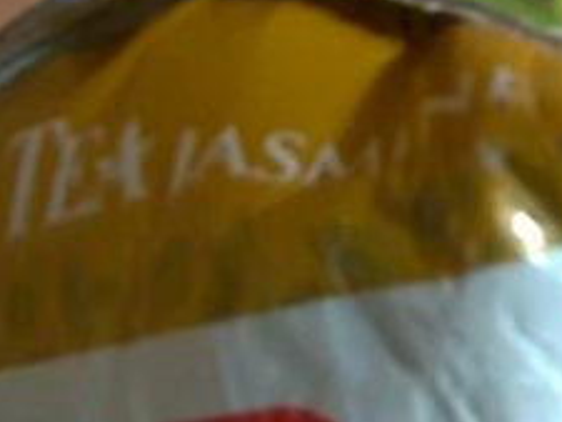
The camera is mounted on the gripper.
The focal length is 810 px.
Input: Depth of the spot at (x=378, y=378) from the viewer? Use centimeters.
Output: 6.1 centimeters
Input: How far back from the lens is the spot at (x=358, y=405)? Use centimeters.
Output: 6.1 centimeters
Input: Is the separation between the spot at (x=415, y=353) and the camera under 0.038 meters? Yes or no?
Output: no
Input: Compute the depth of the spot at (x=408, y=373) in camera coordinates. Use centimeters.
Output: 6.0 centimeters
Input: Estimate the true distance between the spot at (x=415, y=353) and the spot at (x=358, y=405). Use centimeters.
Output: 0.6 centimeters
